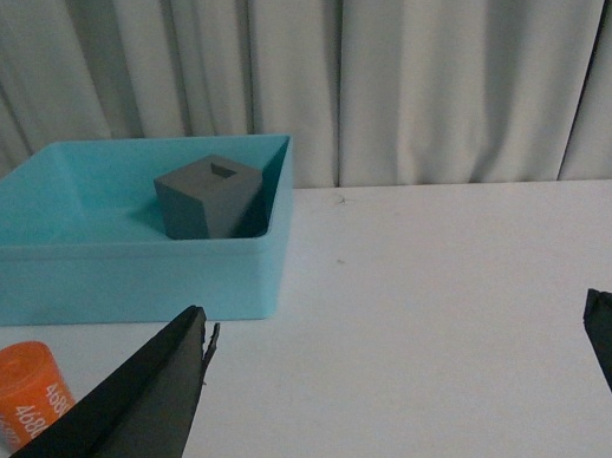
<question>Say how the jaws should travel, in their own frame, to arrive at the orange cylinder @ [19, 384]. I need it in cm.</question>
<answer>It's 21.9 centimetres left, 18.8 centimetres down and 13.0 centimetres forward.</answer>
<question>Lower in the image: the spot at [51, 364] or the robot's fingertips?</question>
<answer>In the image, the spot at [51, 364] appears lower than the robot's fingertips.</answer>
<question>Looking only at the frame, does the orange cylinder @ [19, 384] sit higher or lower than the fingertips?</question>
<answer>In the frame, the orange cylinder @ [19, 384] appears lower than the fingertips.</answer>
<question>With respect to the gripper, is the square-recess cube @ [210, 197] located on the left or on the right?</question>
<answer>Left, that's it.</answer>
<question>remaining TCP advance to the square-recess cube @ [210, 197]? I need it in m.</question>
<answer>0.364 metres from the fingertips.</answer>
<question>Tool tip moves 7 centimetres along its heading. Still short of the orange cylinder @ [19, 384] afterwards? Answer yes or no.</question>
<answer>yes</answer>
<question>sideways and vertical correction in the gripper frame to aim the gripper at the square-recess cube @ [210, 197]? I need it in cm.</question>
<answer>Go 14.6 centimetres left and 17.7 centimetres down.</answer>
